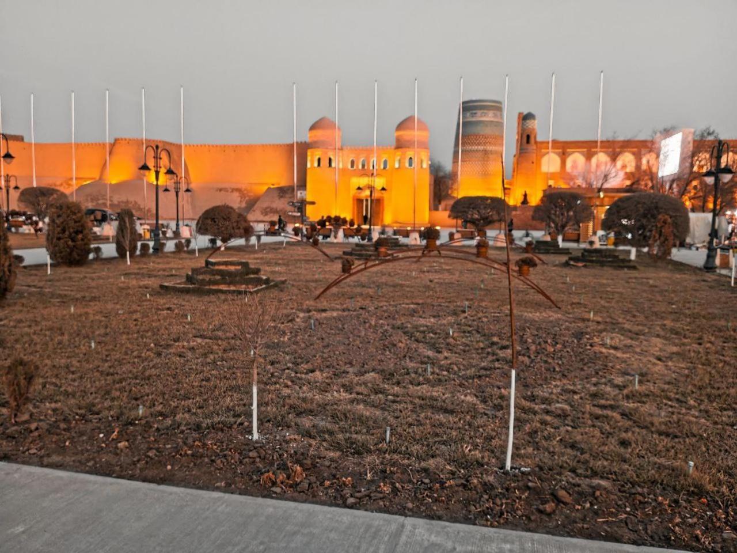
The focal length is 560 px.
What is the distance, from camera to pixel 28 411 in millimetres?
4219

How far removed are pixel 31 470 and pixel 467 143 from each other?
53.3 meters

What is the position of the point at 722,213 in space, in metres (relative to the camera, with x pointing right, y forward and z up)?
(24.73, 38.88, 4.41)

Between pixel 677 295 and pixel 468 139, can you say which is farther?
pixel 468 139

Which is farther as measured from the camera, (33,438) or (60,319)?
(60,319)

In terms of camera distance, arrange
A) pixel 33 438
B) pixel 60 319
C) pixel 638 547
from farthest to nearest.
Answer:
pixel 60 319 → pixel 33 438 → pixel 638 547

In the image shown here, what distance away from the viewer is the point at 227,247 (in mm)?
21578

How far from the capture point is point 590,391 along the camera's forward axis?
5043 mm

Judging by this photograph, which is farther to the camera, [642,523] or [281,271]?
[281,271]

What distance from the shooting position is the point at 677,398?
4.86 meters

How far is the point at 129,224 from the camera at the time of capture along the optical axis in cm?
1602

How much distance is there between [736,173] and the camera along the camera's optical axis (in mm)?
39344

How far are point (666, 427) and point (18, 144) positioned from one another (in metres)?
70.0

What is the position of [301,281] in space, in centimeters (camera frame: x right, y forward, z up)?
(-148, 1230, -11)

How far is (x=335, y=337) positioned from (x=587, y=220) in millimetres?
26782

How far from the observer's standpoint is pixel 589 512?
2969mm

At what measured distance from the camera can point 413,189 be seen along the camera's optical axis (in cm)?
4772

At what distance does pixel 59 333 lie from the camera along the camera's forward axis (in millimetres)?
6883

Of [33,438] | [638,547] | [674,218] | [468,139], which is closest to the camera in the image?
[638,547]

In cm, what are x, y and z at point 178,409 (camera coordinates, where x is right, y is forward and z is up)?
(-150, 438, -105)

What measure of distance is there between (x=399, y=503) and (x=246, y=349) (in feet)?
11.5

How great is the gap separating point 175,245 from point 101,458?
695 inches

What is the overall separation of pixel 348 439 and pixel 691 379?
11.9ft
